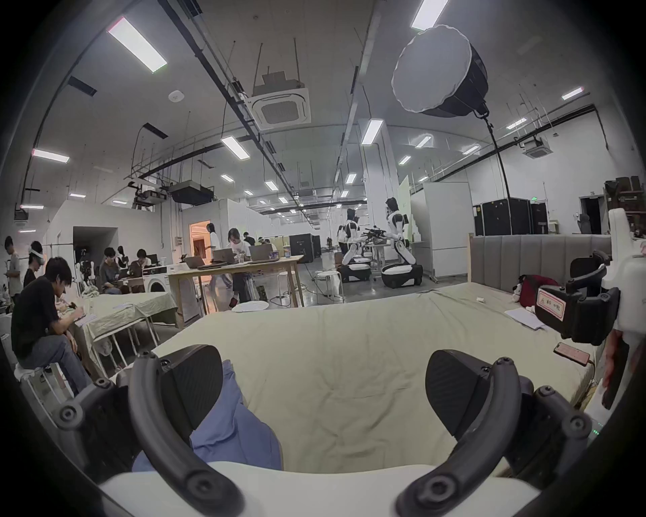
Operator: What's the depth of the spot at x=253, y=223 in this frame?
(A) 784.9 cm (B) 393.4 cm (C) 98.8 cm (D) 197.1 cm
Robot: (A)
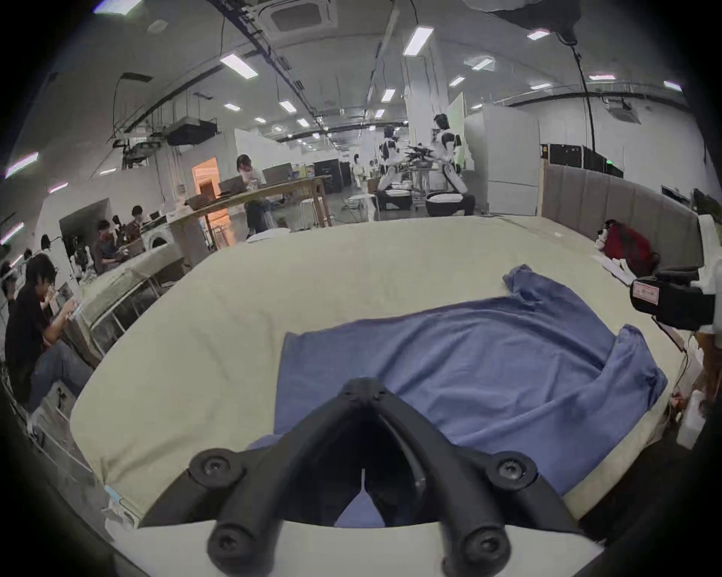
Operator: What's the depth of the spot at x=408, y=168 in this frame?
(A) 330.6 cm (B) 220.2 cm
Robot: (A)
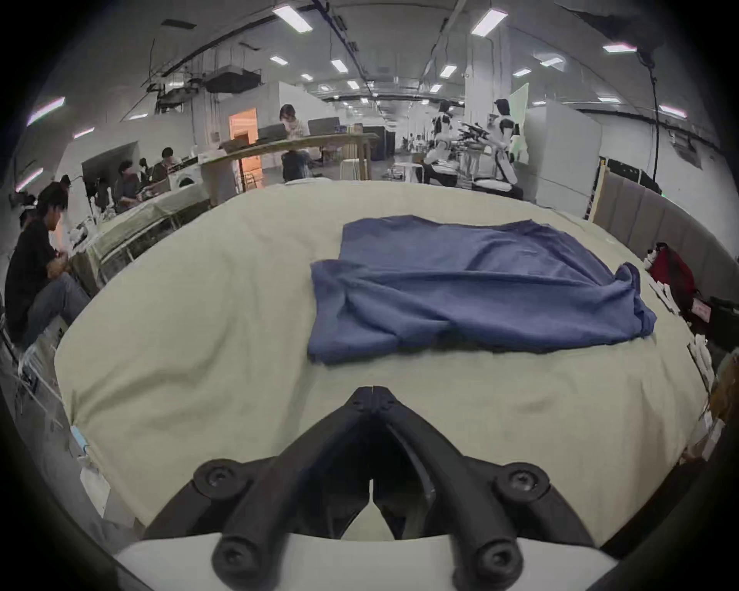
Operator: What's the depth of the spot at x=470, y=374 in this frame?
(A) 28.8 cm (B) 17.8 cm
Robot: (B)
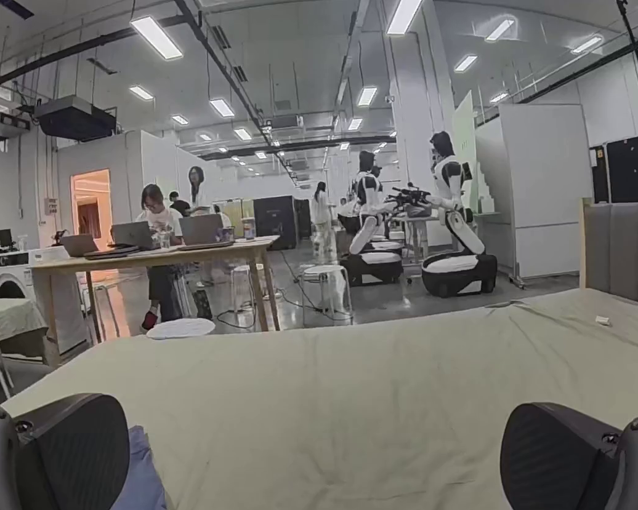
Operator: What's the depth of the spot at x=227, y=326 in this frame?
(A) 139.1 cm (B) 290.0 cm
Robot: (B)
